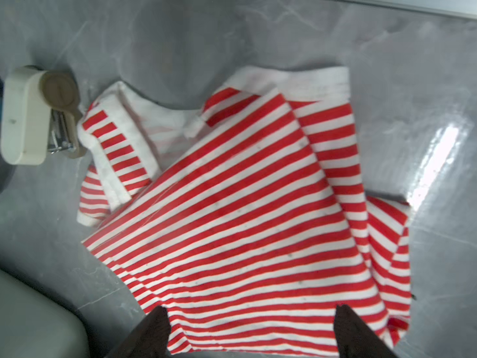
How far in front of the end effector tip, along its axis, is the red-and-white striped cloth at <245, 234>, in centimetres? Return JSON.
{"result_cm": 5.8}
